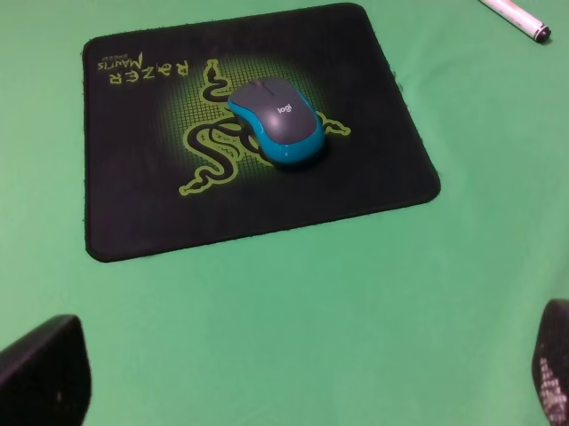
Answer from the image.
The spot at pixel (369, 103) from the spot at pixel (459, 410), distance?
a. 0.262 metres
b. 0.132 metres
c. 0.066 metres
a. 0.262 metres
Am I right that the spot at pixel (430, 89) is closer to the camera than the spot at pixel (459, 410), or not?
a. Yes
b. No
b. No
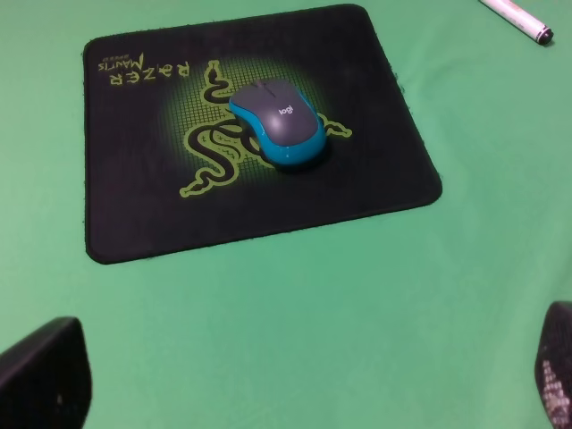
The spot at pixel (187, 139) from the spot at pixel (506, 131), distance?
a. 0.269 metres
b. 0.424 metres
a. 0.269 metres
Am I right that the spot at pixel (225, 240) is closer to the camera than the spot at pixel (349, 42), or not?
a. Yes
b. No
a. Yes
